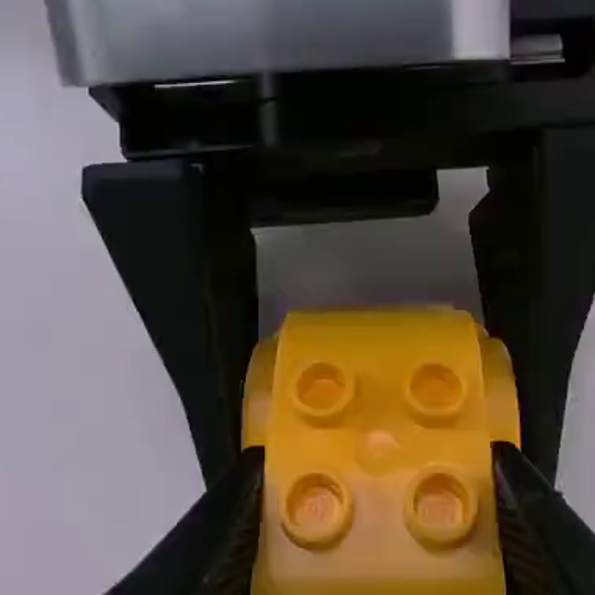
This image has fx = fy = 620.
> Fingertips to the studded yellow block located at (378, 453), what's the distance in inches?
0.2 in
